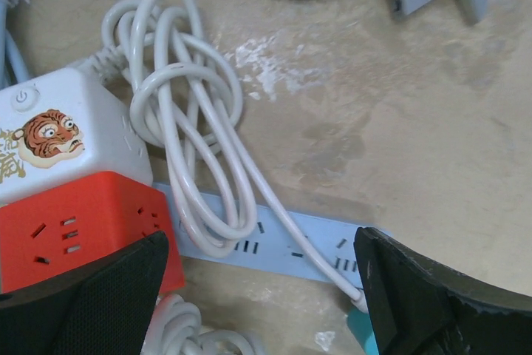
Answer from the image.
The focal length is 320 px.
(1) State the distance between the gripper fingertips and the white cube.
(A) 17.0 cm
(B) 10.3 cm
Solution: (B)
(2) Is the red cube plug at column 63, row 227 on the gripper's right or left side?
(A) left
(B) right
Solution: (A)
